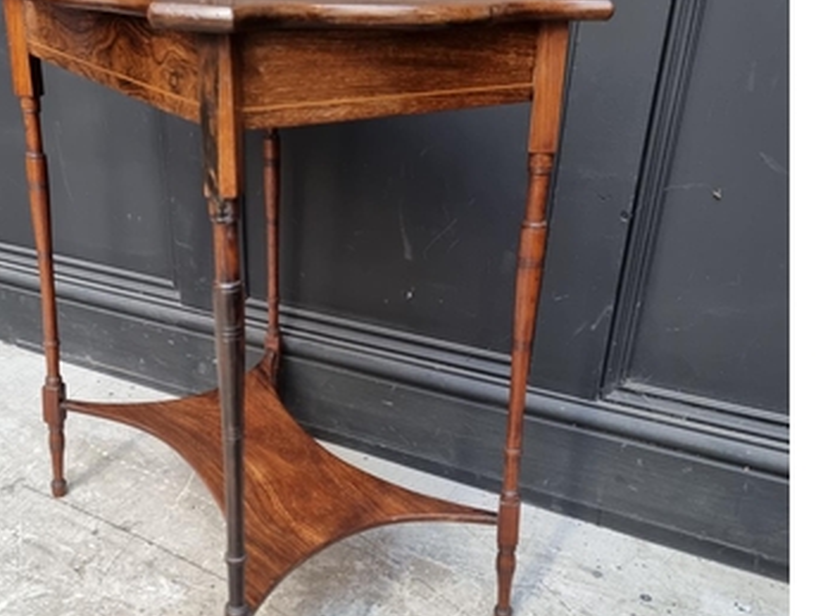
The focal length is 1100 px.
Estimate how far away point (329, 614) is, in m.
1.481
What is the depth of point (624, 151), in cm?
148.2
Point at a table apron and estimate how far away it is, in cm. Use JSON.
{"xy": [296, 67], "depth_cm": 99.4}
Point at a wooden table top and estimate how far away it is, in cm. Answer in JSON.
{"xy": [293, 3], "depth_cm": 93.8}
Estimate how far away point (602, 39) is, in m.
1.442
